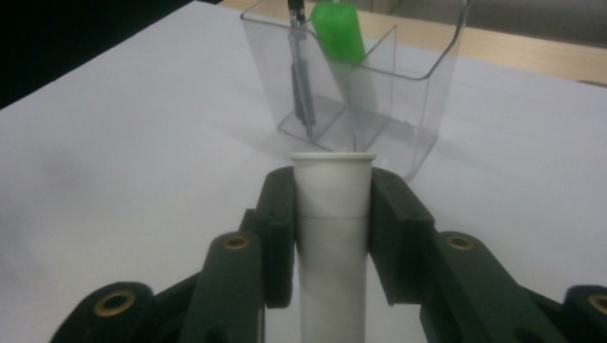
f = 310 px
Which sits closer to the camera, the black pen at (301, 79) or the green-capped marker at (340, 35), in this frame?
green-capped marker
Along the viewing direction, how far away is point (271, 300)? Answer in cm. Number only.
7.4
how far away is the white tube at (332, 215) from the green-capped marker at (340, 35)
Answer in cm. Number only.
12.4
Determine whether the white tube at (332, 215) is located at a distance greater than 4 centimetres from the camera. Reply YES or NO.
YES
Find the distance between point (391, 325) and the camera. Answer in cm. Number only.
16.7
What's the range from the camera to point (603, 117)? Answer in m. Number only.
0.234
